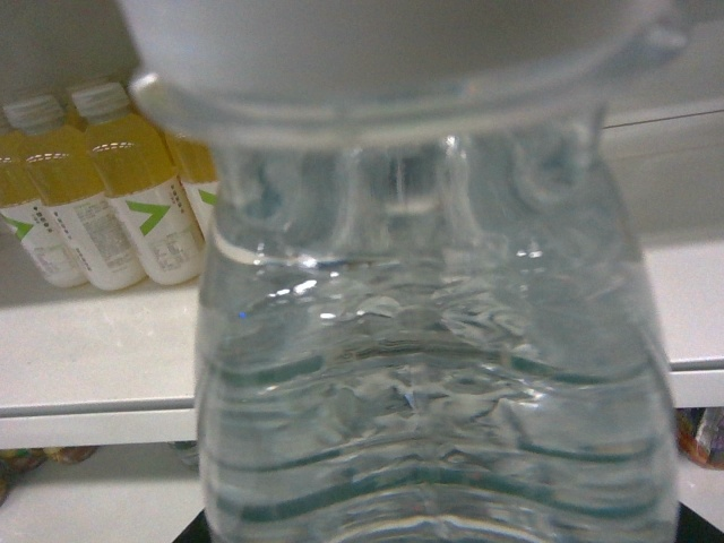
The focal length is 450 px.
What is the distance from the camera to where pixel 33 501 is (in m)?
0.630

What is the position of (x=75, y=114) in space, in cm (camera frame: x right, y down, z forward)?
(-25.7, -14.7, 38.9)

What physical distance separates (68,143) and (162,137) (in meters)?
0.084

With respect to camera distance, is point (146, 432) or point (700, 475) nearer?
point (146, 432)

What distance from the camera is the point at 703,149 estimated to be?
487 millimetres

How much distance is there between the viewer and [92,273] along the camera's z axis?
1.435ft

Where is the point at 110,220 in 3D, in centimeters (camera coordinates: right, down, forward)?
(-23.9, -5.9, 41.2)

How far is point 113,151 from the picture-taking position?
0.370 meters

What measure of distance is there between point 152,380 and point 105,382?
0.040 m

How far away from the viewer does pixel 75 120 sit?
0.387m

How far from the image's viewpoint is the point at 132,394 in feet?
1.089

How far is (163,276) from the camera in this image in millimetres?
433

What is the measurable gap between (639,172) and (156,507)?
0.709 meters

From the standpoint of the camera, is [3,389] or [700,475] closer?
[3,389]

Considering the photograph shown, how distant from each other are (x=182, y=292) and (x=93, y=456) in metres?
0.416

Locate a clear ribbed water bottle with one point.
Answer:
(430, 375)

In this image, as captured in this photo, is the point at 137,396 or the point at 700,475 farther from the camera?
the point at 700,475

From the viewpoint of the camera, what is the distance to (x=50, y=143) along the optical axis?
1.248 ft
